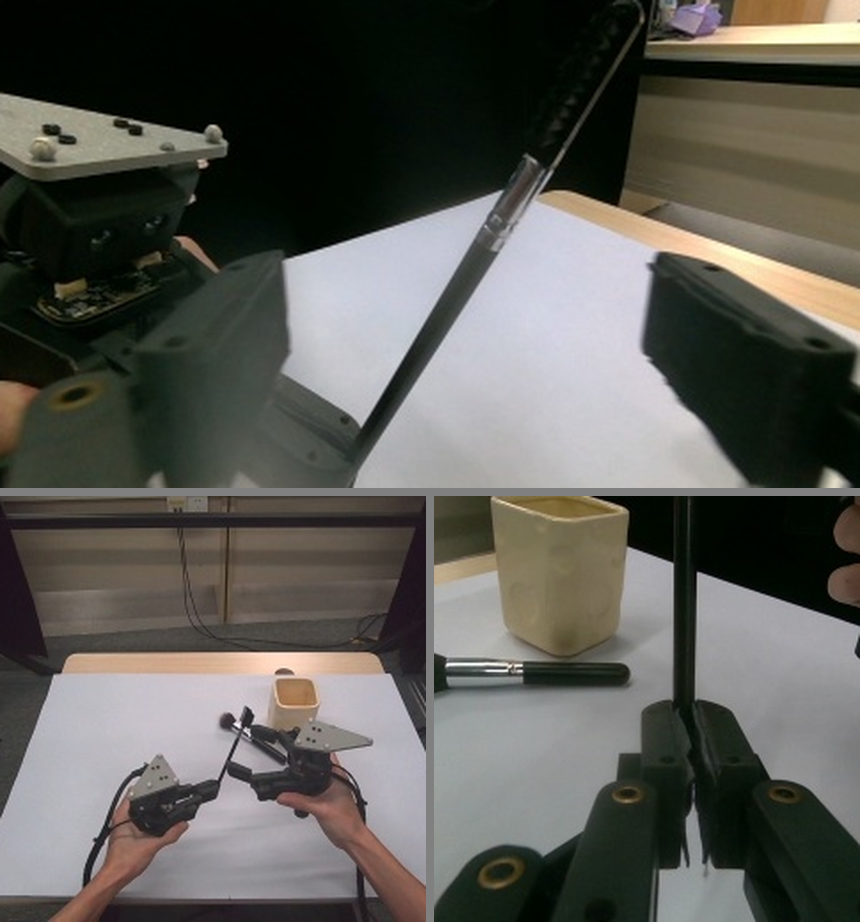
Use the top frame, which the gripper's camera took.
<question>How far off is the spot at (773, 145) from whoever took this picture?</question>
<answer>131 centimetres</answer>
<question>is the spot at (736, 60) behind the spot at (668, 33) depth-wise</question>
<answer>no</answer>
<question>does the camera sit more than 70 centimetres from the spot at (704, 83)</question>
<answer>yes</answer>
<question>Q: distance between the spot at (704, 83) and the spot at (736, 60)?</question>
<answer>39 centimetres</answer>
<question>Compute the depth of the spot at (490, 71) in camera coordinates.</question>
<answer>144 centimetres</answer>
